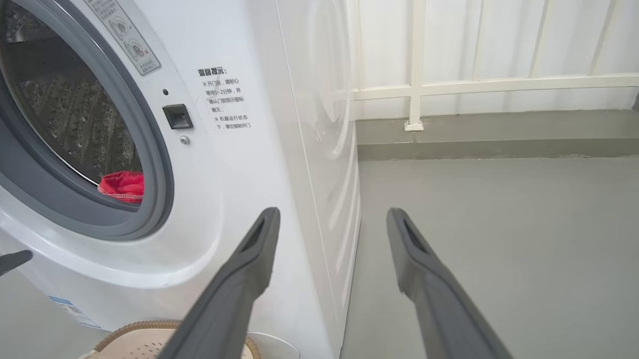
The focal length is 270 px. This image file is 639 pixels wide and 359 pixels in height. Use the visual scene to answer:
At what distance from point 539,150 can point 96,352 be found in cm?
138.0

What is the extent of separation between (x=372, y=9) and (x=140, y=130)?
1100 mm

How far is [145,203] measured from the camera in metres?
0.327

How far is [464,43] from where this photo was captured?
42.37 inches

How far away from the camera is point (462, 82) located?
1085 mm

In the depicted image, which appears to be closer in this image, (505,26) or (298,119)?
(298,119)

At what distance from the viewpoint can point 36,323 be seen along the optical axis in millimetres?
654

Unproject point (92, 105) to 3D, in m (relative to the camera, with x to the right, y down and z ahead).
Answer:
(-0.517, -0.168, 0.613)

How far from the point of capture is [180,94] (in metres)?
0.241

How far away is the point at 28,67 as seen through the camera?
46.3 centimetres

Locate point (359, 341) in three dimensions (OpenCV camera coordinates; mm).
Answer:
(79, 325, 518)

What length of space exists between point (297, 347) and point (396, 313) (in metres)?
0.247

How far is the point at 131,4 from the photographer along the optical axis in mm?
205

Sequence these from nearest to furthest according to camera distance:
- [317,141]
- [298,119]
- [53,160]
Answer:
1. [298,119]
2. [317,141]
3. [53,160]

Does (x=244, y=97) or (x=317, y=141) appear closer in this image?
(x=244, y=97)

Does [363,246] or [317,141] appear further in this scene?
[363,246]

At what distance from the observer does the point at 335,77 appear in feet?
1.440

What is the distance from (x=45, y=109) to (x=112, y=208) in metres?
0.279

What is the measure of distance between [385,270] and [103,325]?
2.140 feet

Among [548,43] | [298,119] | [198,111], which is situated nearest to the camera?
[198,111]

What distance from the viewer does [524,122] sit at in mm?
1100

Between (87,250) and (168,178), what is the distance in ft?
0.886

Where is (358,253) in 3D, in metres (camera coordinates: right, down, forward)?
(0.103, 0.199, 0.716)
